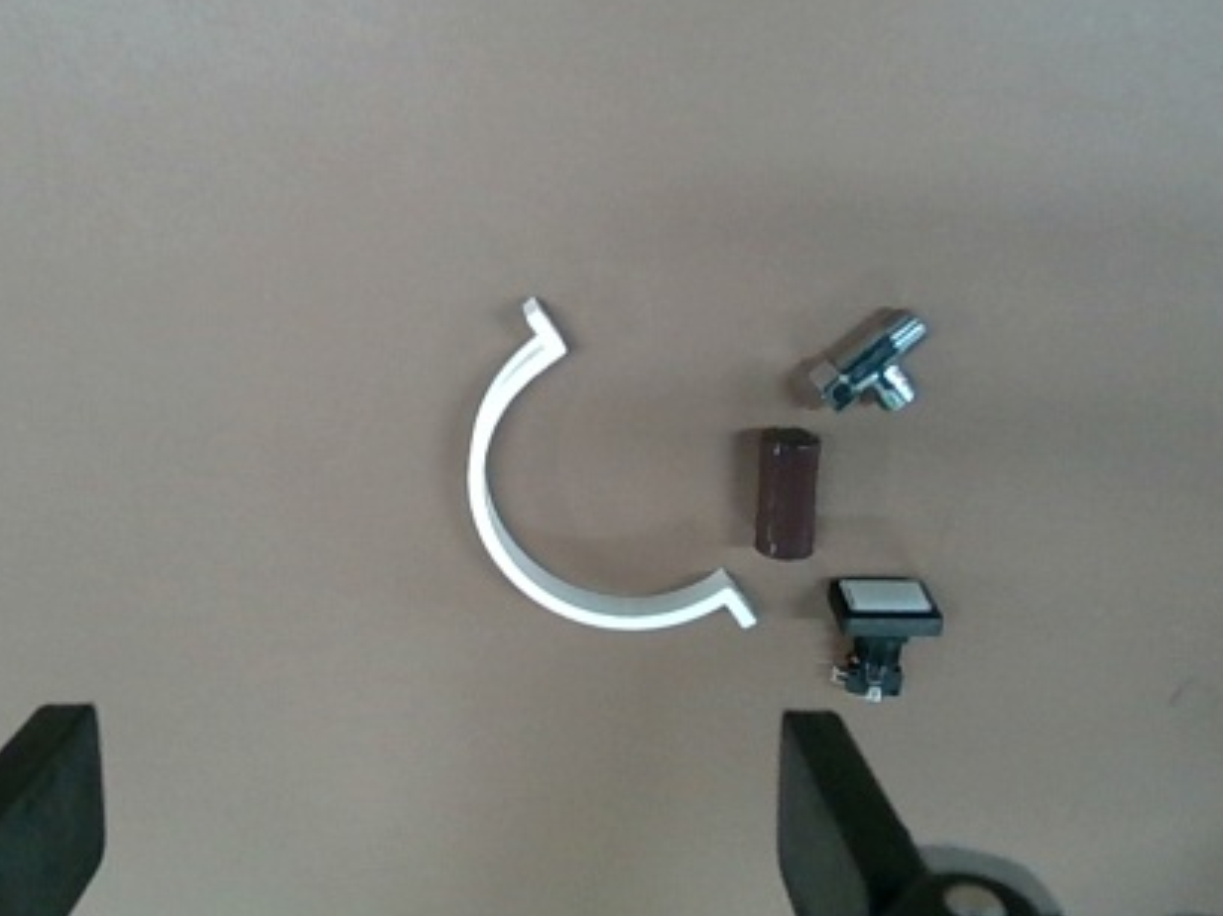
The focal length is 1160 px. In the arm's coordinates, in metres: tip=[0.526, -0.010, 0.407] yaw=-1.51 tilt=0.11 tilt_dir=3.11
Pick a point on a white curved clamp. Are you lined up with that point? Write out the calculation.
White curved clamp: pixel (611, 611)
Going straight down, the gripper lands at: (499, 302)
Offset right in the picture ≈ 0.054 m
Offset up in the picture ≈ -0.158 m
Picture right, in the arm's axes = (cos(yaw), sin(yaw)) = (cos(-1.51), sin(-1.51)) = (0.061, -0.998)
Picture up, in the arm's axes = (-sin(yaw), cos(yaw)) = (0.998, 0.061)
Move = offset right * picture right + offset up * picture up = 0.054 * (0.061, -0.998) + (-0.158) * (0.998, 0.061) = (-0.154, -0.064) m
Target = tip + move = (0.526, -0.010) + (-0.154, -0.064) = (0.372, -0.074) m
Length of the move = sqrt((-0.154)^2 + (-0.064)^2) = 0.167 m
Lined up (within 0.02 m)? 0.167 >= 0.02, so no
